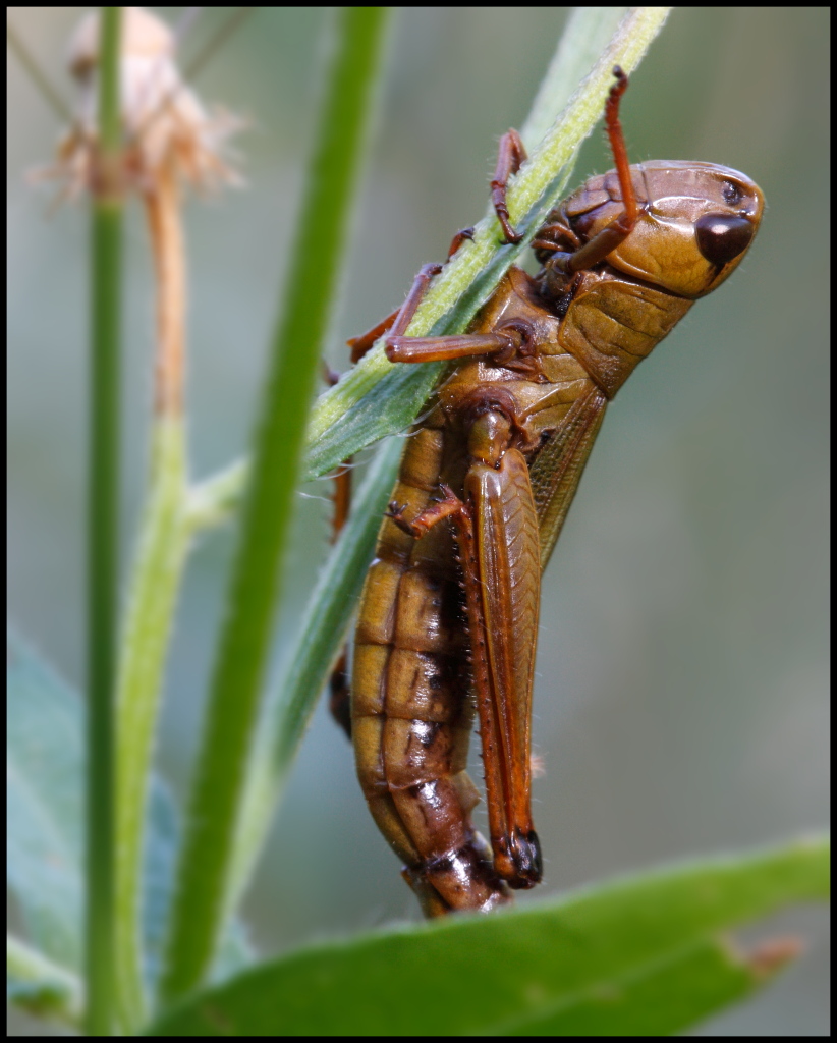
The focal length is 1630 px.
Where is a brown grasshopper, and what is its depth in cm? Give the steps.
Position in the image: (513, 501)
Opposite edges: (412, 888), (625, 81)
Size in the image = √((625 - 412)² + (888 - 81)²) = 835 px
Real size ≈ 2.9 cm
Distance = focal length × real size / size in the image = 1630 × 2.9 / 835 = 5.7 cm
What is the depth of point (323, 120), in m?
0.032
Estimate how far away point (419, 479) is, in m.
0.056
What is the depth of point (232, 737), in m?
0.033
